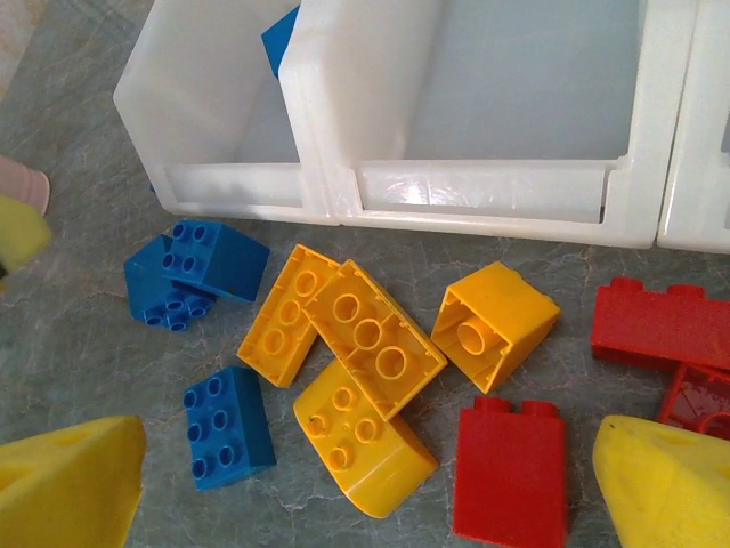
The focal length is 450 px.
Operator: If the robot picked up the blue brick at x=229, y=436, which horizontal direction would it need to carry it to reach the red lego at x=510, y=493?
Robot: right
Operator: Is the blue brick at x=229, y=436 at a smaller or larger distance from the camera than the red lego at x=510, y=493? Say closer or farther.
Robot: farther
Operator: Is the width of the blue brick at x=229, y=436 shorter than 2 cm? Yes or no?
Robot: no
